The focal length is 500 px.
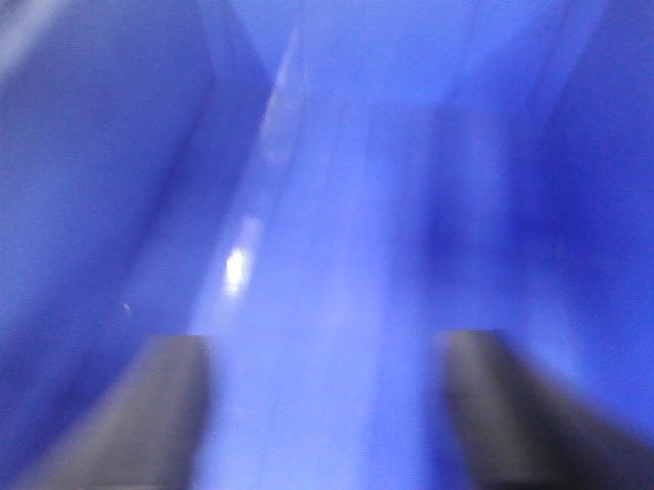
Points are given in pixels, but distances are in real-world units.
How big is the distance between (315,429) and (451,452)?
0.272ft

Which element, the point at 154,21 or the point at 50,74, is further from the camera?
the point at 154,21

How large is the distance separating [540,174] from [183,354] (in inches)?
15.85

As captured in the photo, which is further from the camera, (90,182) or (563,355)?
(563,355)

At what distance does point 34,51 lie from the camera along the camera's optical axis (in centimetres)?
25.2

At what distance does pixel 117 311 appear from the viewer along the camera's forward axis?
0.350 m

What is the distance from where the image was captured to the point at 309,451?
0.301m

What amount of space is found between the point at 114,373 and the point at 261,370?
0.093 m

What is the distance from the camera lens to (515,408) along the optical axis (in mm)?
80

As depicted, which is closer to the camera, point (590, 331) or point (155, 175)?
point (590, 331)

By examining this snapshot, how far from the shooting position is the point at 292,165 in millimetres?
437

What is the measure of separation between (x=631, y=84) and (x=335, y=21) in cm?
22.5

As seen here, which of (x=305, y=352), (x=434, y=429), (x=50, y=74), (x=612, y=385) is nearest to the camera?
(x=50, y=74)

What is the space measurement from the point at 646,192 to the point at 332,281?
20.2 centimetres

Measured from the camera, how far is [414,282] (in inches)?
14.59

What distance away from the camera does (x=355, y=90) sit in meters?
0.470

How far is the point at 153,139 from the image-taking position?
377 millimetres

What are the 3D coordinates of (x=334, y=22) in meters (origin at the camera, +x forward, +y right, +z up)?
(0.424, 0.007, 0.171)

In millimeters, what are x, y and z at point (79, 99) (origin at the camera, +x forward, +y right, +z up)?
(288, -139, 72)

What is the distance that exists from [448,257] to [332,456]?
0.166 m

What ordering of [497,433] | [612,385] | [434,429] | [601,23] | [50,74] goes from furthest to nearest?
[601,23] → [434,429] → [612,385] → [50,74] → [497,433]

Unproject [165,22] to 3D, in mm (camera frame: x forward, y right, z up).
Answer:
(370, -117, 149)

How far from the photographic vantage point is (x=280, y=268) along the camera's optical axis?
0.375 metres
